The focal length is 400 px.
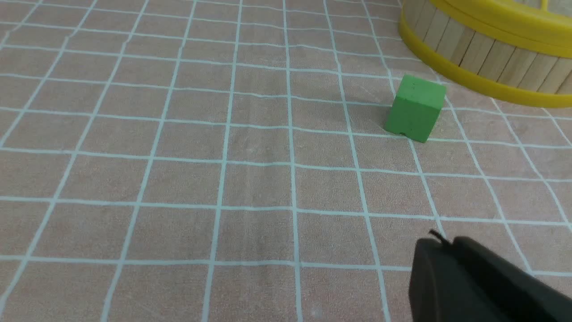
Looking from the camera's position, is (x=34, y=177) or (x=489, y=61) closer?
(x=34, y=177)

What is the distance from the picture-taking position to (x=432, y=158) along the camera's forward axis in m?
0.299

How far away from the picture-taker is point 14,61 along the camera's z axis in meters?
0.314

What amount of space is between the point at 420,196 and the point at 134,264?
182 mm

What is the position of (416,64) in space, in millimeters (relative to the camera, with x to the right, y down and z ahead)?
(122, -97, 386)

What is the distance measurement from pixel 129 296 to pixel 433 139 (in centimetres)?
23.8

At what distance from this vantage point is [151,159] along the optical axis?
0.861 feet

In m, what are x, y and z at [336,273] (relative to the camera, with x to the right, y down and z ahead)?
(0.027, 0.059, 0.223)

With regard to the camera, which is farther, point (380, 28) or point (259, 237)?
point (380, 28)

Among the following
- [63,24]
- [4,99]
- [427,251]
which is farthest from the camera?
[63,24]

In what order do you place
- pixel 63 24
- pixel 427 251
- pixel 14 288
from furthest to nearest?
pixel 63 24
pixel 14 288
pixel 427 251

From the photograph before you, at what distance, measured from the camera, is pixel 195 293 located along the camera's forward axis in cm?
20.5

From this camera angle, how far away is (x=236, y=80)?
333 millimetres

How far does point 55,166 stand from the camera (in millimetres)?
249

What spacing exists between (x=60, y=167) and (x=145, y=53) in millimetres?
135

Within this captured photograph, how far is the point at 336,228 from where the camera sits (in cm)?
24.4

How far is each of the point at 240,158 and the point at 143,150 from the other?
0.063m

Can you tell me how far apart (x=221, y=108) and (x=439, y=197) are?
16.9 centimetres

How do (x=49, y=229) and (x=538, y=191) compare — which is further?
(x=538, y=191)

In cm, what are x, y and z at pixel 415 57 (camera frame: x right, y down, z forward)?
(12.4, -10.5, 39.5)

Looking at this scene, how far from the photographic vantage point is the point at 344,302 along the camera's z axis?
0.212 meters

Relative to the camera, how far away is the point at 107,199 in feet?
0.777

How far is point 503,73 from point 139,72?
0.306 meters
